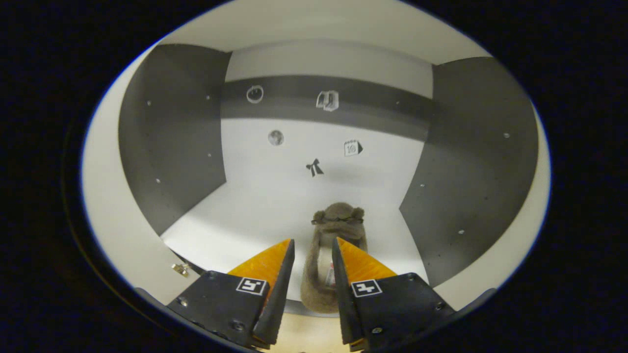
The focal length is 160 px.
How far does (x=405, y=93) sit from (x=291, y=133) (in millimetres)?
268

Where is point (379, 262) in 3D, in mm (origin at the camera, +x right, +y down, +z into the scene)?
(48, 69, 94)

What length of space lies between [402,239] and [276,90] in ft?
1.465

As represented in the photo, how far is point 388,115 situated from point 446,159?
0.501ft

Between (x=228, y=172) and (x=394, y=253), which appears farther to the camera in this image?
(x=228, y=172)

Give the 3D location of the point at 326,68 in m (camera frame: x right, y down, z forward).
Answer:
(0.024, -0.260, 0.242)

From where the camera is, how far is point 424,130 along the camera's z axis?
267mm

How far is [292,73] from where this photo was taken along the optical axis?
0.256 metres

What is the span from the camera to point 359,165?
1.101ft

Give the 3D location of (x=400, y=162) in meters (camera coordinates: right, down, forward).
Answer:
(0.193, -0.046, 0.315)

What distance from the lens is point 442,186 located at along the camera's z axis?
0.201m

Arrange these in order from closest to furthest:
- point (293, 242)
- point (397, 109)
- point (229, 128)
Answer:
point (293, 242), point (397, 109), point (229, 128)

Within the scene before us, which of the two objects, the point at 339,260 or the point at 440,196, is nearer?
the point at 339,260

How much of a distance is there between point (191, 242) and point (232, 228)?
9.6cm

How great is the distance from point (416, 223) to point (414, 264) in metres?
0.101

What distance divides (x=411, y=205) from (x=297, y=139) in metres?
0.309

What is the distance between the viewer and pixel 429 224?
21.8 cm

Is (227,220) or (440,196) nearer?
(440,196)

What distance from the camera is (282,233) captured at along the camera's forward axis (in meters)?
0.272

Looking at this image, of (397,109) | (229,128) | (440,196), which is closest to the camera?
(440,196)

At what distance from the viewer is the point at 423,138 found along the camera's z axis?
0.275m

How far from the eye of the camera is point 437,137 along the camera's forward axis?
0.738ft

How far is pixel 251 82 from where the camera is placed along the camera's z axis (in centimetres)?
27.2
